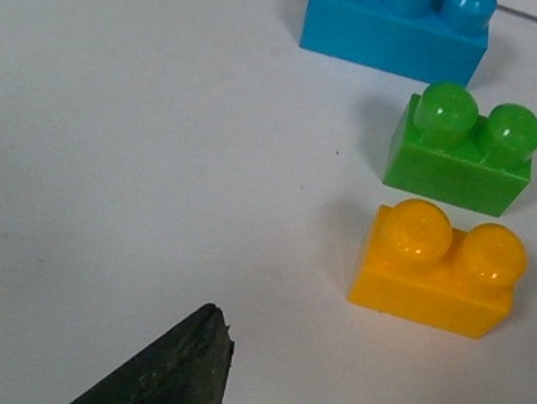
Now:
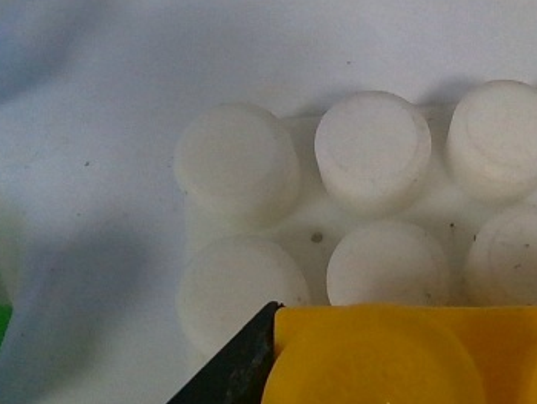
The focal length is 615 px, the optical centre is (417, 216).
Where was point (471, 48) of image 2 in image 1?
out of view
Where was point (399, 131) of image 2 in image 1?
out of view
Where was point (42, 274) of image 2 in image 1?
hidden
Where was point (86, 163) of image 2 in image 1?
hidden
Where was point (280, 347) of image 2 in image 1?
on the gripper
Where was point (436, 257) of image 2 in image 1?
out of view
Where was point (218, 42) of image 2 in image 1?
out of view
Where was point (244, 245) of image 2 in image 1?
out of view
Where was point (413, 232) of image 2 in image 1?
out of view
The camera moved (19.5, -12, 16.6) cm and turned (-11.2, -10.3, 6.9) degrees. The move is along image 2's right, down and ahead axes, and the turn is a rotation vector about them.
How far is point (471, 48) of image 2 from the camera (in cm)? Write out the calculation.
In image 1: out of view, so can't triangulate
Estimated depth: about 17.5 cm
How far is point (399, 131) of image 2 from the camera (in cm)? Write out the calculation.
In image 1: out of view, so can't triangulate
Estimated depth: about 13.6 cm
